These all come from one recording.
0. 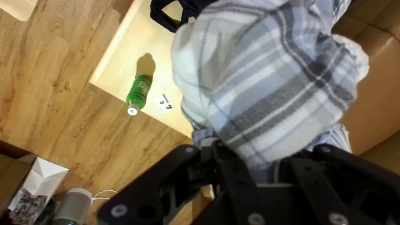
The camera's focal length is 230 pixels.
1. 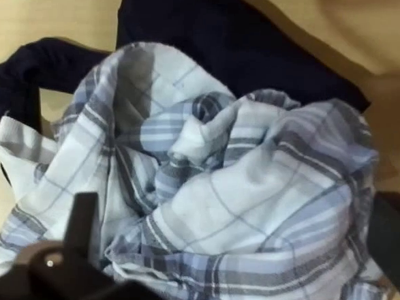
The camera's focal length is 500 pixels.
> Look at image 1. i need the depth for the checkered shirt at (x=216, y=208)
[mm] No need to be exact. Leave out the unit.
294
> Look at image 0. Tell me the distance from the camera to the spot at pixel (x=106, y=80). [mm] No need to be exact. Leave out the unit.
892
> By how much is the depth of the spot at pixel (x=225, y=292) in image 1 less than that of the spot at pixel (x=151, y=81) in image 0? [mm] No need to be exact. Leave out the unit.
606
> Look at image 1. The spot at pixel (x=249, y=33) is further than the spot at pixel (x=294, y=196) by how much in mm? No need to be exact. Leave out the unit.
62
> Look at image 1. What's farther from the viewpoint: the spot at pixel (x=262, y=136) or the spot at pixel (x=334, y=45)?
spot at pixel (x=334, y=45)
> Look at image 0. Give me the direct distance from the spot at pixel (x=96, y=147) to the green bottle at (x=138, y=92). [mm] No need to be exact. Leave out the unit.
1107
